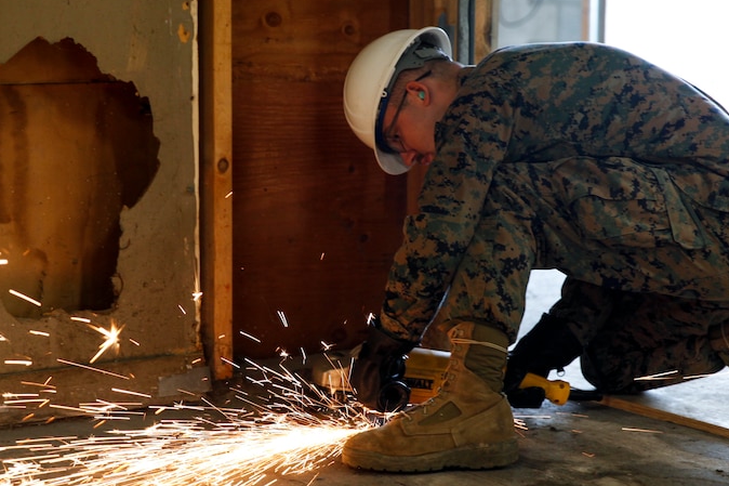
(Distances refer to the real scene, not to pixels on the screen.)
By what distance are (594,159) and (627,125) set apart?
129 mm

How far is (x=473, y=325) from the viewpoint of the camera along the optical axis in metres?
2.98

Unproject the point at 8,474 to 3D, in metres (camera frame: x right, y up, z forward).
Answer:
(-0.79, -0.51, 2.83)

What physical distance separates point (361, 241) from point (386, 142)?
31.6 inches

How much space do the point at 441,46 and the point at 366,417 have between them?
3.37 ft

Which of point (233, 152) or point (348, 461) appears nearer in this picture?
point (348, 461)

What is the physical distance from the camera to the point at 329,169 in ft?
13.1

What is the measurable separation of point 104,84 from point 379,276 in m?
1.17

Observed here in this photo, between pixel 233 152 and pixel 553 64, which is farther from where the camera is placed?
pixel 233 152

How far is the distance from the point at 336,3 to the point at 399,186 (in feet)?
2.01

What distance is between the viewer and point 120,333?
3.49 m

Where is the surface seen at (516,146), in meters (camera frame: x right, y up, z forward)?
(0.38, 0.24, 3.23)

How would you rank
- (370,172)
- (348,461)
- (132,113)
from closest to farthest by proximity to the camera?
(348,461) < (132,113) < (370,172)

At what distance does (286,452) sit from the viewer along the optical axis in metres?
3.07

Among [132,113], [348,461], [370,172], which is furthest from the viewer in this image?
[370,172]

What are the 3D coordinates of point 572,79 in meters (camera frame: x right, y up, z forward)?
(0.51, 0.40, 3.18)

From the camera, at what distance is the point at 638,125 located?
320 centimetres

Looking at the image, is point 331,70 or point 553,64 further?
point 331,70

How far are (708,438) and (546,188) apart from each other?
2.50 ft

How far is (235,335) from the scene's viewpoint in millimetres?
3912

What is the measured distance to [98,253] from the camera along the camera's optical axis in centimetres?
348

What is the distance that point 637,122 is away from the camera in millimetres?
3202

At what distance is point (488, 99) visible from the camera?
3082mm
